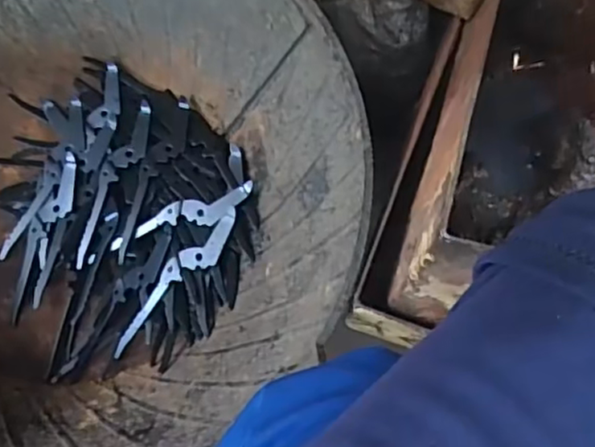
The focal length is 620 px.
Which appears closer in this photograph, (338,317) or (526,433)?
(526,433)

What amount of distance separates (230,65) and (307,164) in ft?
0.36

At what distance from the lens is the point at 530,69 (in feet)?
1.69

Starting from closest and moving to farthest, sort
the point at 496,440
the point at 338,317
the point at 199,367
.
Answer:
the point at 496,440 < the point at 338,317 < the point at 199,367

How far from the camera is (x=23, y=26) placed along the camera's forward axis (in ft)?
1.74

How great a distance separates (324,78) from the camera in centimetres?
44.5

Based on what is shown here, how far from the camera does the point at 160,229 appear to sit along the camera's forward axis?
1.724 feet

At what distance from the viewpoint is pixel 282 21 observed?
0.44 metres

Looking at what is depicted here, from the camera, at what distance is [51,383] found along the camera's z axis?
51.5cm

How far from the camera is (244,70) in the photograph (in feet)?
1.64

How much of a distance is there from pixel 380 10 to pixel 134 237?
0.28 meters

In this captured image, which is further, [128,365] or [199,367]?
[128,365]

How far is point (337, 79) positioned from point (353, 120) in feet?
0.11

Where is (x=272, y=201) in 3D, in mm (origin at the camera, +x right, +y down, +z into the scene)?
(-21, -18, 518)

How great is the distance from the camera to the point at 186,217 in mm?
524

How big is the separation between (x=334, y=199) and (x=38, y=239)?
265 millimetres

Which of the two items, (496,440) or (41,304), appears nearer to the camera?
(496,440)

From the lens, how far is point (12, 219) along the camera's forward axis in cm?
54.2

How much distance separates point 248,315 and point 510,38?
0.995ft

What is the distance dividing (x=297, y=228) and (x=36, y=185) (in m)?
0.24

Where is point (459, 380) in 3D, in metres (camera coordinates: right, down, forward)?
(0.044, 0.043, 0.170)

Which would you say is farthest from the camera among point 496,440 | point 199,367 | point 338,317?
point 199,367

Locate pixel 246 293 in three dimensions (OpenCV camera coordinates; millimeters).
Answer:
(-41, 56, 498)
